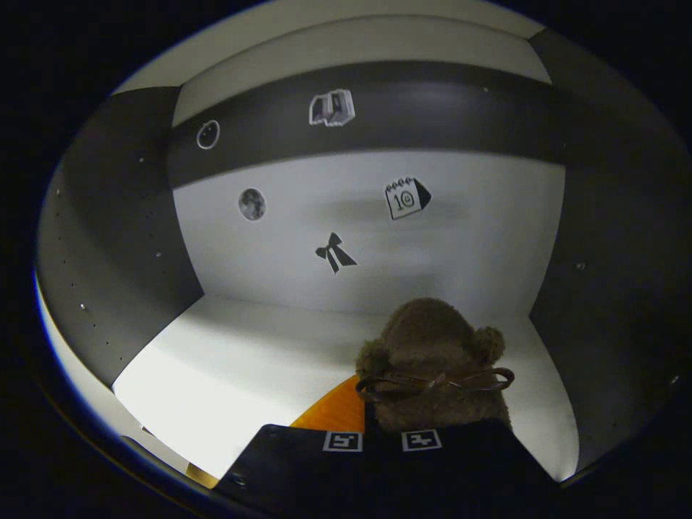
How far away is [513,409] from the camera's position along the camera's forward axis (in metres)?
0.110

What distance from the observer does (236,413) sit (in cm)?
14.3

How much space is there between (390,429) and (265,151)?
277 millimetres

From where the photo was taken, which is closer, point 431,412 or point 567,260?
point 431,412

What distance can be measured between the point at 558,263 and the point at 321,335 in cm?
27.3

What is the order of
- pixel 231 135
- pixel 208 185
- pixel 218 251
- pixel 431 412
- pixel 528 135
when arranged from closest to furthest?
1. pixel 431 412
2. pixel 528 135
3. pixel 231 135
4. pixel 208 185
5. pixel 218 251

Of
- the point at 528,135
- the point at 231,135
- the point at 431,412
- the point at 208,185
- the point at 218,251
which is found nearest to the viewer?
the point at 431,412

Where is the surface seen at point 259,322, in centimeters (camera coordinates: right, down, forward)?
(-11.5, 9.1, 27.5)

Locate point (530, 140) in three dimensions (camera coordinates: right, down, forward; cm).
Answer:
(16.8, -13.3, 13.7)

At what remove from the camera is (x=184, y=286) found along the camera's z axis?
1.004 feet

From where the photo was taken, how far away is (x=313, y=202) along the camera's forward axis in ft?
0.740

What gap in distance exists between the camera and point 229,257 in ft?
0.953

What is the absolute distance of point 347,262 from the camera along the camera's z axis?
24.6 cm

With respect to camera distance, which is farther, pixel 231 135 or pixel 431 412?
pixel 231 135

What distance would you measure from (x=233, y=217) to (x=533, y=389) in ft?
1.264

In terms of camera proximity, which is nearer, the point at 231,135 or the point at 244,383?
the point at 244,383

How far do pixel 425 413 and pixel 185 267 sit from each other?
384mm

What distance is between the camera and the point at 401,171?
0.191m

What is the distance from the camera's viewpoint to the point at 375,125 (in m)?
0.176

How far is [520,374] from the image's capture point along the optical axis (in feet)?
0.465

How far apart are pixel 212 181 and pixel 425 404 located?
12.84 inches

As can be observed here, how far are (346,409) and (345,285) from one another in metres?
0.178

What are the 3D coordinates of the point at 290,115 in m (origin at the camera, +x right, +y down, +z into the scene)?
(-0.063, -0.166, 0.188)
